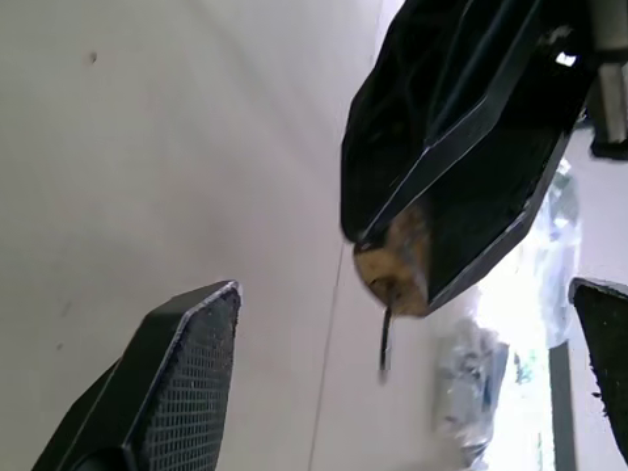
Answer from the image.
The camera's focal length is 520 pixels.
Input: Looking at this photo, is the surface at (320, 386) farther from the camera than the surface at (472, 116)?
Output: yes
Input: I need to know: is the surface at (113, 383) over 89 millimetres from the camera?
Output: no
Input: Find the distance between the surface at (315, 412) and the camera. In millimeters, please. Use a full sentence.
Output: The range from the camera to the surface at (315, 412) is 284 millimetres.
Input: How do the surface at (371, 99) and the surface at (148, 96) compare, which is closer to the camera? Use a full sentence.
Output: Of the surface at (371, 99) and the surface at (148, 96), the shallower in depth is the surface at (371, 99).
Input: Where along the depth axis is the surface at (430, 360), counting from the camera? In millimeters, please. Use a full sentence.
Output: The surface at (430, 360) appears at a camera distance of 470 millimetres.
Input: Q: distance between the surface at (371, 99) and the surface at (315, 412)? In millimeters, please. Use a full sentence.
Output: distance from the surface at (371, 99) to the surface at (315, 412) is roughly 227 millimetres
